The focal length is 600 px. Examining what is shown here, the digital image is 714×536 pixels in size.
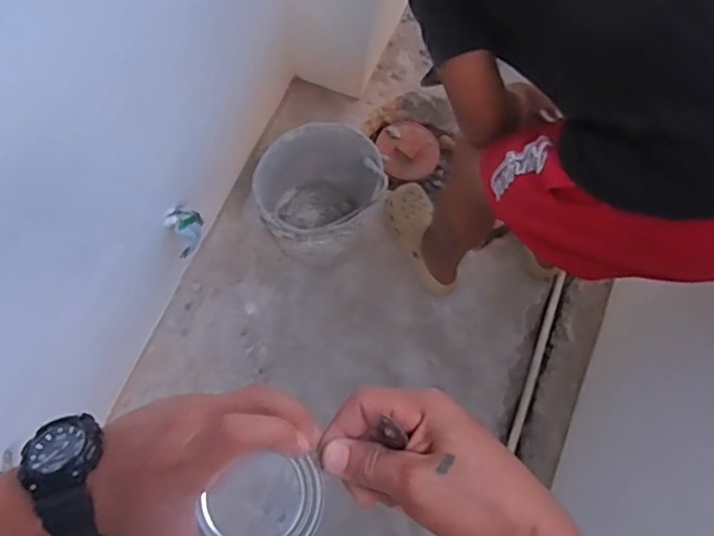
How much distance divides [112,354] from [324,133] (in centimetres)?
66.2

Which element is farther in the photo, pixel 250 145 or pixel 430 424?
pixel 250 145

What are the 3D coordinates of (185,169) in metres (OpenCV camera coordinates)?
(-0.349, -0.201, 1.187)

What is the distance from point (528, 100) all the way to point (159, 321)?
3.173ft

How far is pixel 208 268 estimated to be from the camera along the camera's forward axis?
1.50 m

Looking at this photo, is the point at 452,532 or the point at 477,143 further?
the point at 477,143

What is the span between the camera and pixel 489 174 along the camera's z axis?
87.8cm

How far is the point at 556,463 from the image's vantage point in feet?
4.74

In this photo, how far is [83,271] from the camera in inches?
38.86

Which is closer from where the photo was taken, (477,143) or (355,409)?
(355,409)

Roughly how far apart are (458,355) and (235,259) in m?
0.61

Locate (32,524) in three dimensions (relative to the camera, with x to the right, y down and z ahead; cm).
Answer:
(-18.5, 14.6, 33.3)

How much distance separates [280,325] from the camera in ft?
4.81

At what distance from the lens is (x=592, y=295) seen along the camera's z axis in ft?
5.14

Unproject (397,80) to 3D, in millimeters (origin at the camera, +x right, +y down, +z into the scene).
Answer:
(113, -525, 1672)

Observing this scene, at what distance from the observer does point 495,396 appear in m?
1.49

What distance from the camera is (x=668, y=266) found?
0.75 m

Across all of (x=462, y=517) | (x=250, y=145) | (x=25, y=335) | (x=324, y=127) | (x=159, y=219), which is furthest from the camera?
(x=250, y=145)

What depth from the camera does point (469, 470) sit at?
0.33 metres

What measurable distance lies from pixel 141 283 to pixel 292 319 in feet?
1.31

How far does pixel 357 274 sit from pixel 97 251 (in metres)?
0.67

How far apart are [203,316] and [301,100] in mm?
705

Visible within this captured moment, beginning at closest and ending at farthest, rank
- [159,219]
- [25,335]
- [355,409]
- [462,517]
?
[462,517] → [355,409] → [25,335] → [159,219]
